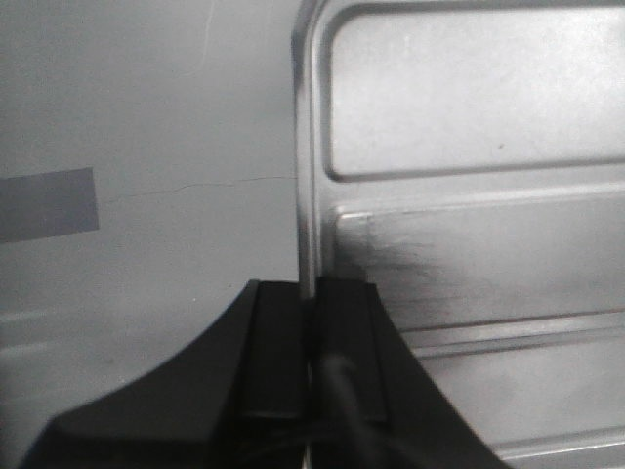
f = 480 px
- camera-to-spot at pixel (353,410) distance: 2.8in
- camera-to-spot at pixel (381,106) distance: 4.6in
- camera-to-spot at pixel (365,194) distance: 4.7in
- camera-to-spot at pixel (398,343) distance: 3.6in
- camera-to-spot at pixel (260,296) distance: 4.4in
